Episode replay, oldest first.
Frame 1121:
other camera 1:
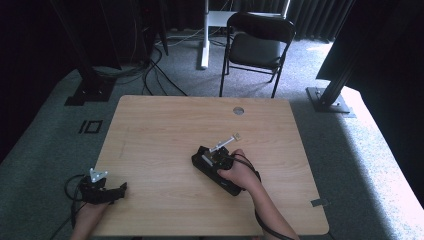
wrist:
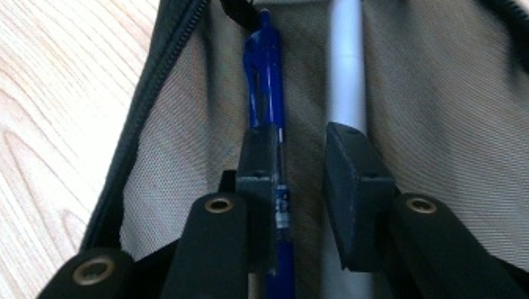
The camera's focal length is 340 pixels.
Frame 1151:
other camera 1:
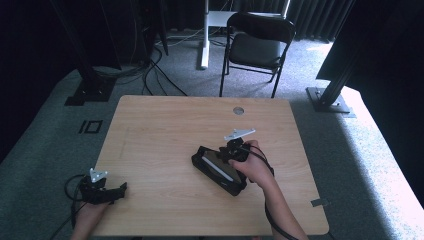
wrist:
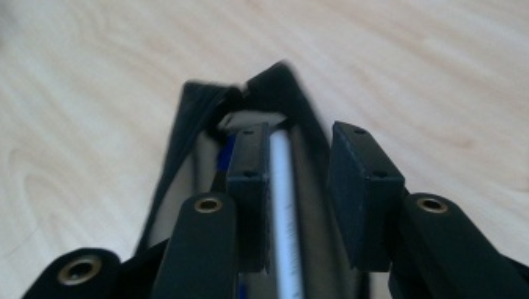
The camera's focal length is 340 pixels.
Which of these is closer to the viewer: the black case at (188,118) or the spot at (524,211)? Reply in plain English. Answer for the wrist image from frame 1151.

Looks like the black case at (188,118).

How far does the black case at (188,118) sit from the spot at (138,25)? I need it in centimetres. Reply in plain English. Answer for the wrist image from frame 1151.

About 17.7 centimeters, straight-line.

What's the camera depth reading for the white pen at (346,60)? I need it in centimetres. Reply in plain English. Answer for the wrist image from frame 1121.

I'd say 11.4 centimeters.

